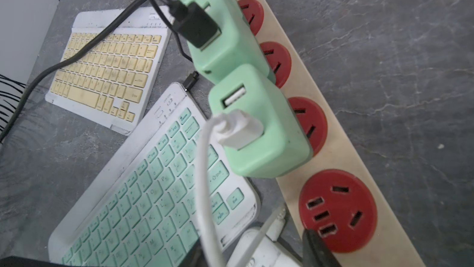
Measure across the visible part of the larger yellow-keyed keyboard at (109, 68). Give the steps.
Actual size ≈ 12.2 cm
Endpoints: (89, 118), (127, 28)
Size in the image = √((127 - 89)² + (118 - 28)²) = 98 px
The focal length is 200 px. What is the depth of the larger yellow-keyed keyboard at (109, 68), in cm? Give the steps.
Depth = focal length × actual size / size in the image = 200 × 12.2 / 98 = 24.9 cm
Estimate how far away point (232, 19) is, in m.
0.09
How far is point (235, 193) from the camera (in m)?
0.15
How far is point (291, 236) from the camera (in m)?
0.13
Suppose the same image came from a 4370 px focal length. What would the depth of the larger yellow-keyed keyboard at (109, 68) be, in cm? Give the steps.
Depth = focal length × actual size / size in the image = 4370 × 12.2 / 98 = 544.0 cm
